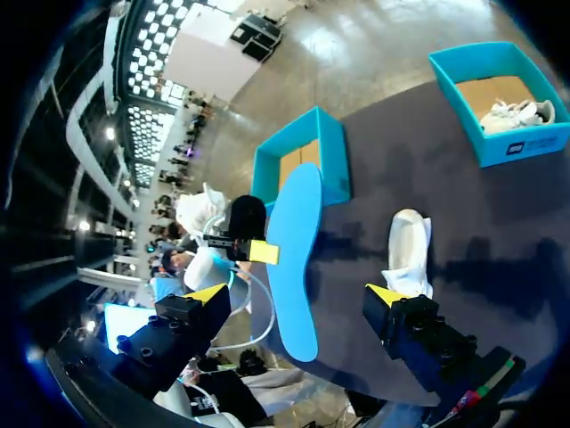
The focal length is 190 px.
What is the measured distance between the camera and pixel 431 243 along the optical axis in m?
0.37

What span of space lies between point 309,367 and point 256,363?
2.03 meters

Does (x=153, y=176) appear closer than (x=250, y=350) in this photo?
No

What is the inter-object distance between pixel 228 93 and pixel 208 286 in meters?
6.42

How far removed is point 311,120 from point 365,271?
0.53 meters

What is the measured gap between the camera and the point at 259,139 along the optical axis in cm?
289.3

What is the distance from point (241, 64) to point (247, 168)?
3.78 m

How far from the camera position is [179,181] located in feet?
20.34

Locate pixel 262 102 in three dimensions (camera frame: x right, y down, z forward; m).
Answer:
(-0.712, -2.333, 3.205)

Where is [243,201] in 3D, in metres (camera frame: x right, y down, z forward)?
(-0.092, -0.029, 0.308)

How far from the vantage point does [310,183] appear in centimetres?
21.2

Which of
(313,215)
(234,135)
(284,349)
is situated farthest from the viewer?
(234,135)

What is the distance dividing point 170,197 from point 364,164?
23.875 feet

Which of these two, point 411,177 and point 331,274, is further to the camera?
point 331,274

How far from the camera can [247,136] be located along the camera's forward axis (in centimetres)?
331.8

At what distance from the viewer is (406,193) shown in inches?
17.19

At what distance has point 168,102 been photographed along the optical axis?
466.2 cm

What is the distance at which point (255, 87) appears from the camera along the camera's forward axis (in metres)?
3.79

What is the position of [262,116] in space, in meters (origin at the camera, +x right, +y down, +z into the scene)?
(-0.651, -1.889, 3.040)

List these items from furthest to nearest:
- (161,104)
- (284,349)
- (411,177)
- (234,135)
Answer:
(161,104) → (234,135) → (284,349) → (411,177)

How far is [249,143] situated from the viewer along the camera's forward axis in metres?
3.17

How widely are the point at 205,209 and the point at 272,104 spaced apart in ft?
7.14

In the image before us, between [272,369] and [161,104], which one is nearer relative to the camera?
[272,369]
